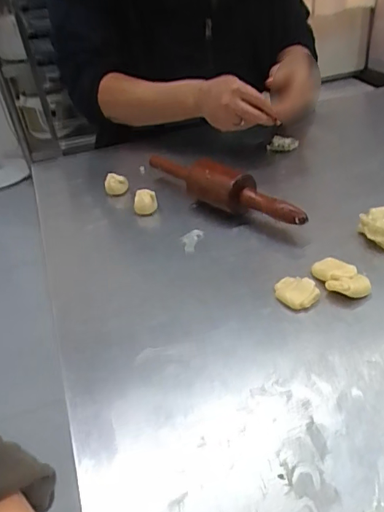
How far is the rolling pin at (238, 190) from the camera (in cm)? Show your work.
Opposite edges: (151, 156), (304, 224)
Real span ≈ 24.2 cm
Span in pixels = sqrt((304 - 151)^2 + (224 - 156)^2) = 167 px
Focal length ≈ 460 px
Distance = focal length * real span / span in pixels = 460 * 24.2 / 167 = 66.7 cm
